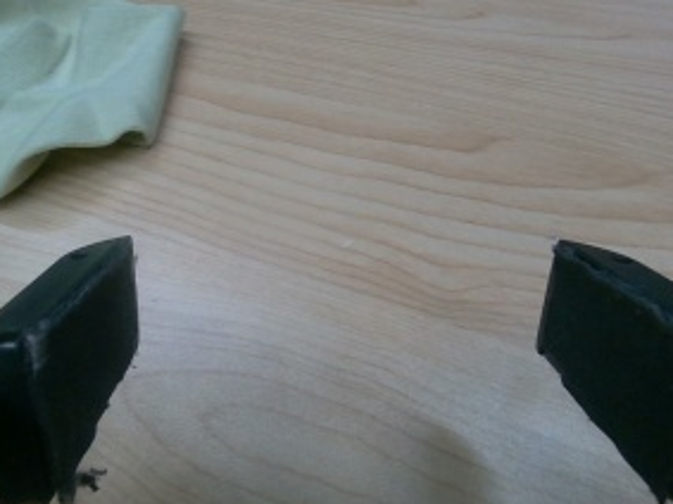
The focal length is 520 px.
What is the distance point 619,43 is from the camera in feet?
0.81

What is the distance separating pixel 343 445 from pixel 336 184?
0.283ft

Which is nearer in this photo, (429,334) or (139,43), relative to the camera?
(429,334)

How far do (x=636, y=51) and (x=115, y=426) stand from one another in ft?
0.85

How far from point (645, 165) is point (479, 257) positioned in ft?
0.27

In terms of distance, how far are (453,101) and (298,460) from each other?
152 mm

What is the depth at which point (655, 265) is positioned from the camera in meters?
0.16

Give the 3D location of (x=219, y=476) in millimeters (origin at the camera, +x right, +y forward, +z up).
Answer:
(-25, 110, -48)

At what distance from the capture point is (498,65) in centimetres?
22.9

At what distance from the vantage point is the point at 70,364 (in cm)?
6.7

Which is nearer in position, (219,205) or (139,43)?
(219,205)

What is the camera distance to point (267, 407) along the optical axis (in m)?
0.12

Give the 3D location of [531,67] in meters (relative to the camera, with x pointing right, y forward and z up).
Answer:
(0.083, 0.229, 0.079)

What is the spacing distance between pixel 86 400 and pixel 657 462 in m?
0.08

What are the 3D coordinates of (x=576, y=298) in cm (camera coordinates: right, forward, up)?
(3.8, 8.7, -0.7)

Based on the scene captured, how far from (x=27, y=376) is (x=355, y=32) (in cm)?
22.1

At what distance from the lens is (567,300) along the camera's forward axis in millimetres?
90

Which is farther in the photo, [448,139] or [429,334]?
[448,139]

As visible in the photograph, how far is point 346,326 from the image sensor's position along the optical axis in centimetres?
13.7

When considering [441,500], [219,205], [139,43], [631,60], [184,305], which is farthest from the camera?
[631,60]

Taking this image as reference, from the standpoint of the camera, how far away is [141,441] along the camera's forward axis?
0.11 m

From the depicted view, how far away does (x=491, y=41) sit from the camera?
0.24 metres

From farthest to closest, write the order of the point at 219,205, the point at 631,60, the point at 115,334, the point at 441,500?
the point at 631,60
the point at 219,205
the point at 441,500
the point at 115,334
